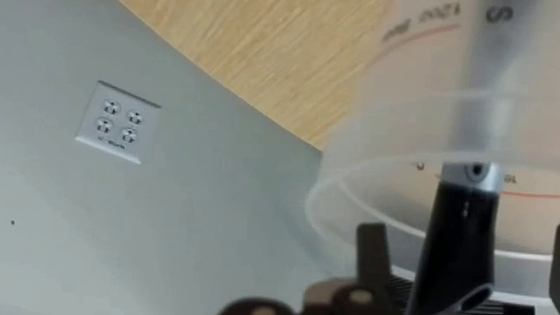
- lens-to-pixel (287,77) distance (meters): 0.32
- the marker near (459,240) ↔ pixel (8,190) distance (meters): 1.07
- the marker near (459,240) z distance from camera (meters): 0.16
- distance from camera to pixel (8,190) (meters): 1.11
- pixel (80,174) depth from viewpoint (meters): 1.17
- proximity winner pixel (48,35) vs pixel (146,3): pixel (146,3)
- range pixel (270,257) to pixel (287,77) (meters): 1.00
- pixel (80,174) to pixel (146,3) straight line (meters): 0.93
